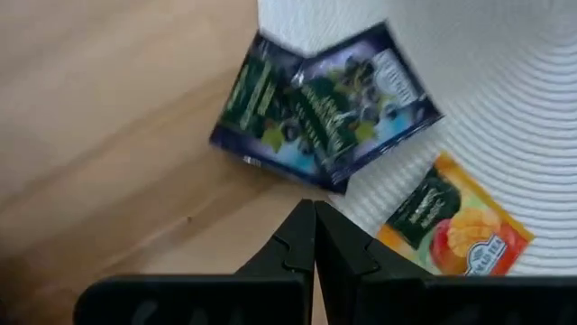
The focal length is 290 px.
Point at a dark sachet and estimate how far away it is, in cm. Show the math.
Position in the image: (363, 106)
Endpoints: (326, 50), (387, 149)
Apparent span = sqrt((387 - 326)**2 + (149 - 50)**2) = 116 px
Real span ~ 6.4 cm
Depth = focal length * real span / apparent span = 290 * 6.4 / 116 = 16.0 cm
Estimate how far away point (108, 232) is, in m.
0.149
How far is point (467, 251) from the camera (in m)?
0.168
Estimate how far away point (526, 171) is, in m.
0.184
